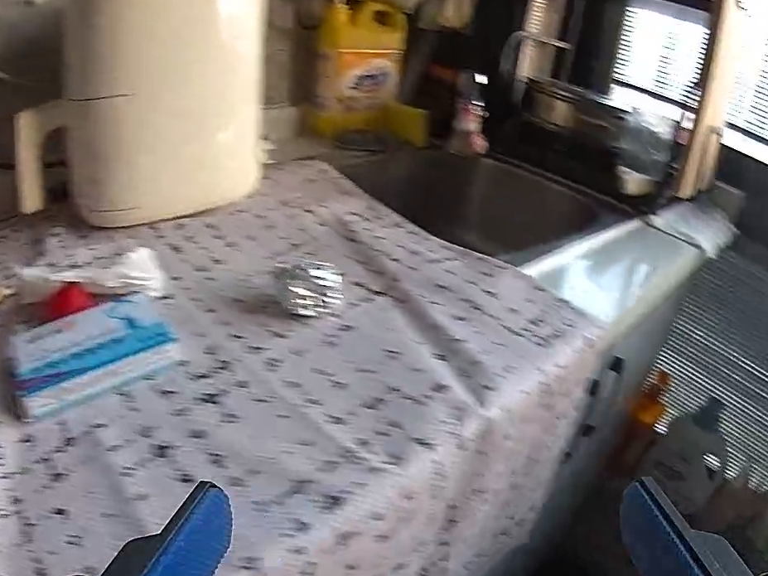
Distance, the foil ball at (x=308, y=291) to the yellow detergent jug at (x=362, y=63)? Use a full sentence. The vector from the foil ball at (x=308, y=291) to the yellow detergent jug at (x=362, y=63) has a length of 51.8 cm.
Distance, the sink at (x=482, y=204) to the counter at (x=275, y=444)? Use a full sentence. The vector from the sink at (x=482, y=204) to the counter at (x=275, y=444) has a length of 59.7 cm.
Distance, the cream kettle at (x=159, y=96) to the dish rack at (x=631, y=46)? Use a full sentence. The vector from the cream kettle at (x=159, y=96) to the dish rack at (x=631, y=46) has a length of 84.5 cm.
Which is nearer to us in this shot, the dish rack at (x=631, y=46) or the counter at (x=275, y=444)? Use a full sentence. Of the two, the dish rack at (x=631, y=46) and the counter at (x=275, y=444), the one nearest the camera is the counter.
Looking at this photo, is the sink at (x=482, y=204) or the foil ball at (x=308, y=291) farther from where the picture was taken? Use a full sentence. In this photo, of the sink at (x=482, y=204) and the foil ball at (x=308, y=291), the more distant one is the sink.
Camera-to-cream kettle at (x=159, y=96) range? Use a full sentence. The cream kettle at (x=159, y=96) appears at a camera distance of 36.7 cm.
